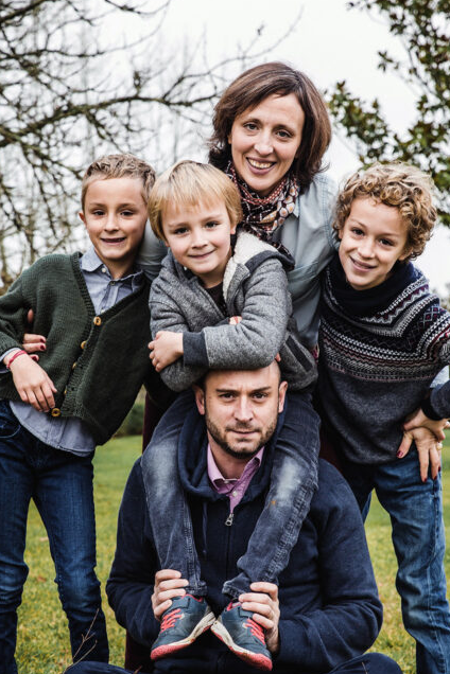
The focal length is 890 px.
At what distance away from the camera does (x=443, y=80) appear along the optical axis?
40.4 ft

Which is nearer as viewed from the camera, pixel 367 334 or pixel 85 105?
pixel 367 334

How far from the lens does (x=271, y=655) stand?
9.41ft

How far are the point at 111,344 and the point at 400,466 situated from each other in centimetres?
122

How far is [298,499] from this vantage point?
2.98 meters

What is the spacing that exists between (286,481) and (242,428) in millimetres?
237

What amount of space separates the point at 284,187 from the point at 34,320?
1.14 metres

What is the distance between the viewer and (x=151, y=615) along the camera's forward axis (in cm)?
309

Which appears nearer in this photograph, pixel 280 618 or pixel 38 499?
pixel 280 618

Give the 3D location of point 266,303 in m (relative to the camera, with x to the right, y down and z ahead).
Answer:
(0.14, -0.11, 2.98)

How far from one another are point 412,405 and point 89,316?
129 cm

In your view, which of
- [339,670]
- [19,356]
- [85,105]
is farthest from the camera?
[85,105]

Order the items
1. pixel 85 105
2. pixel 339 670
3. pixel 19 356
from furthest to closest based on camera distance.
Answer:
pixel 85 105, pixel 19 356, pixel 339 670

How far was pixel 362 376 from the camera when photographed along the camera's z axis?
333cm

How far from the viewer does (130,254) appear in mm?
3504

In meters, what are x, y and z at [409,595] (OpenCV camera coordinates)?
(0.73, 1.02, 3.50)

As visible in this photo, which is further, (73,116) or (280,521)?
(73,116)

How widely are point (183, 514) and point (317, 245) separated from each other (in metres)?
1.09

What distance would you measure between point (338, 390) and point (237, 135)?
1020 millimetres

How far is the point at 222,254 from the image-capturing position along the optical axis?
10.2ft

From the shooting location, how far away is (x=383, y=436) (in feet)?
11.3

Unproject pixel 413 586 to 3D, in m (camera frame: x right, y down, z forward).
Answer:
(0.74, 0.99, 3.49)

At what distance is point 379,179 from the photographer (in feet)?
10.3
